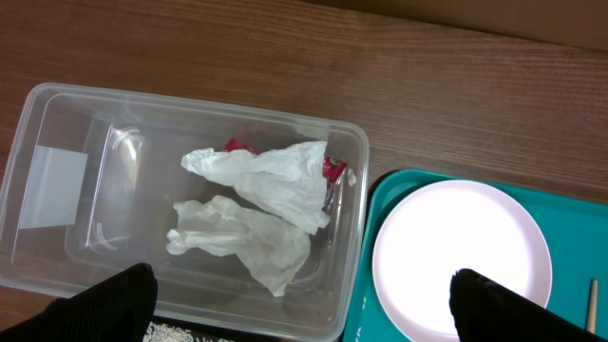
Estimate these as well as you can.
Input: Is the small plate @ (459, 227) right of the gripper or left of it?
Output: right
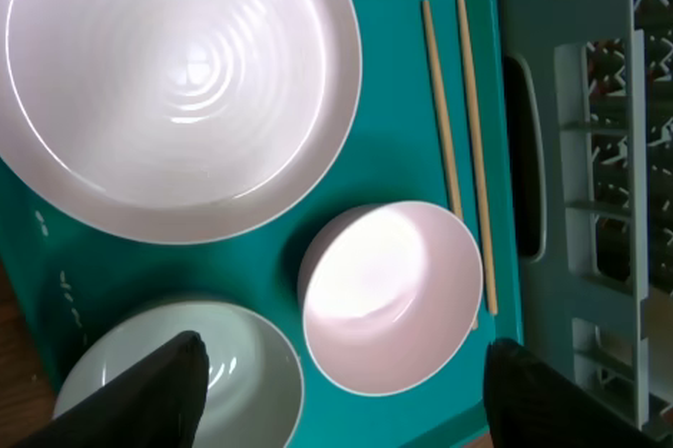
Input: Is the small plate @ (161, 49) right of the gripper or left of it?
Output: left
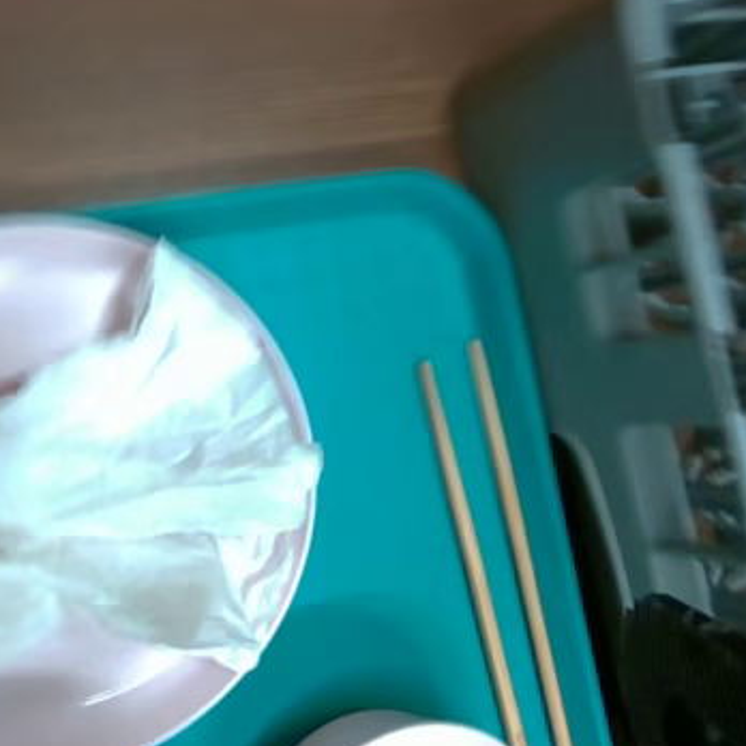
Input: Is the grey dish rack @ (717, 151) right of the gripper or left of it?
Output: right
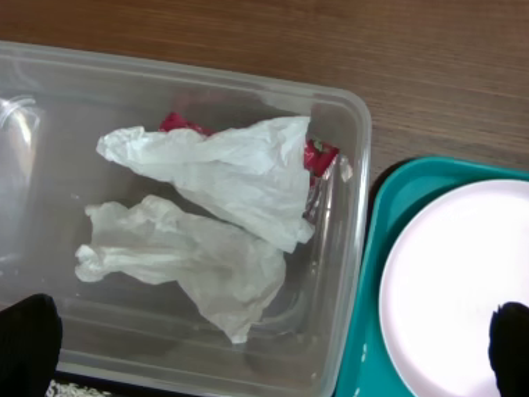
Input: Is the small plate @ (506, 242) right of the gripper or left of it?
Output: right
